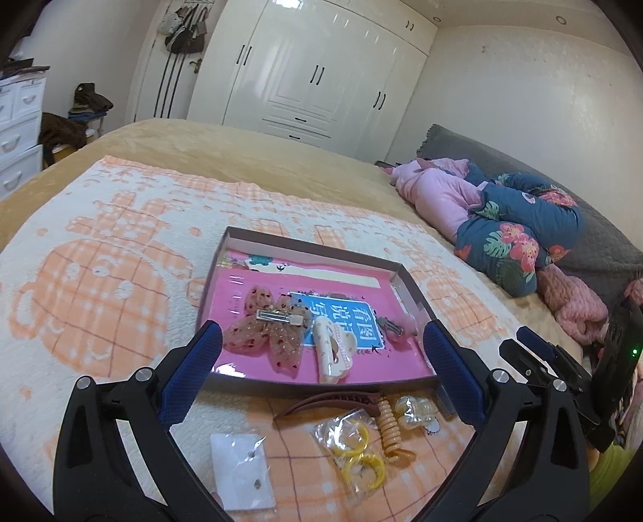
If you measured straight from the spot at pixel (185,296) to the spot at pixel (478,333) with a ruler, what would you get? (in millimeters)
Around 491 millimeters.

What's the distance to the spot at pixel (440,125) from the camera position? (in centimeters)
The spot at pixel (440,125) sits about 193 centimeters away.

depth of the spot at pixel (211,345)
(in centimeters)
Depth: 10 centimeters.

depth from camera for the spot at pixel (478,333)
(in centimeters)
Approximately 39 centimeters.

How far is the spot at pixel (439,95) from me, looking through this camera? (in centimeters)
Looks like 207 centimeters.

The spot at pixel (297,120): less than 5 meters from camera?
yes

